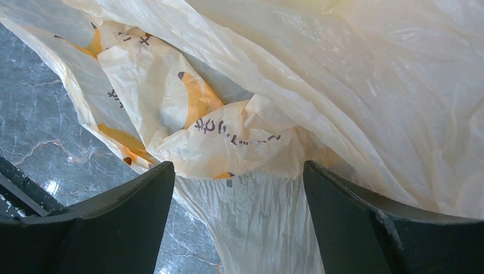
**How far are the pincers' tips from the bag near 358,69? (Unit: centimeters) Format: JSON**
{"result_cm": 10.1}

**How far to the side of the end effector does the banana near 204,101 lie? (Unit: centimeters) Format: JSON Count right as positive.**
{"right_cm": -2.4}

**Would the hand remain short of the banana near 204,101 following a 10 centimetres forward move along its axis? Format: JSON**
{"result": false}

